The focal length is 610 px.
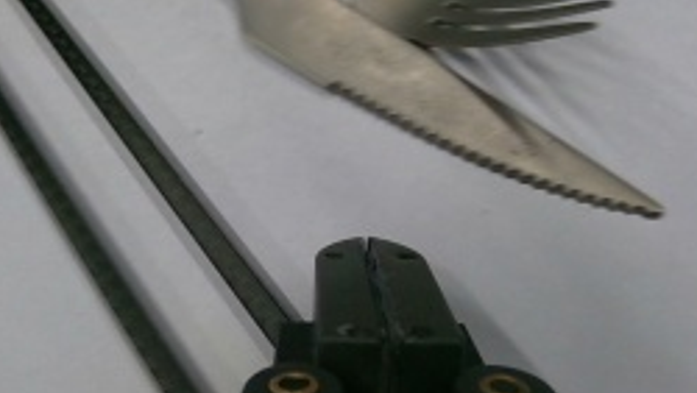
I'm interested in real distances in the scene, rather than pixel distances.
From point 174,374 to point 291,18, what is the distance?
8.4cm

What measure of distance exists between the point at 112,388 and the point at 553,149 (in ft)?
0.322

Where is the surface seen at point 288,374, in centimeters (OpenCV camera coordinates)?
(-0.7, 2.1, 7.0)

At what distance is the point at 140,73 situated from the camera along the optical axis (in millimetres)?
141

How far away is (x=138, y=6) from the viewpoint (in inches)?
5.90

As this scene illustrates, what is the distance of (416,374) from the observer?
7.3cm

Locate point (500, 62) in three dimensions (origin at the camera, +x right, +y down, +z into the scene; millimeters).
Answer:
(33, -29, 138)

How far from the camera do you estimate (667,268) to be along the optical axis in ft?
0.385

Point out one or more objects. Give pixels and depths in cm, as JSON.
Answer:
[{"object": "serrated steel knife", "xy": [439, 82], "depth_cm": 13.6}, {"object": "thin black chopsticks", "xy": [118, 129], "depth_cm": 13.5}]

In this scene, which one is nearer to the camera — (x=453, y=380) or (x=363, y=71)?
(x=453, y=380)

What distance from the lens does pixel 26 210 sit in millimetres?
127

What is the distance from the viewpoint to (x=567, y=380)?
0.359 feet

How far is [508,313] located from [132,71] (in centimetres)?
10.0

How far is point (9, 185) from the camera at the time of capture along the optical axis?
130 millimetres

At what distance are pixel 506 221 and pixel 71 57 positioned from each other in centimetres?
10.8

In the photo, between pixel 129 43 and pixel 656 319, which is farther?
pixel 129 43

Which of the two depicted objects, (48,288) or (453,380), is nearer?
(453,380)

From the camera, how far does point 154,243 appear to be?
0.403 ft
